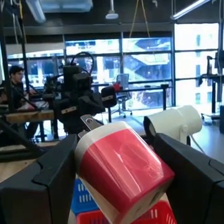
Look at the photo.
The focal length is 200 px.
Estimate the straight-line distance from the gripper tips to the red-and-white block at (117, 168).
~31 mm
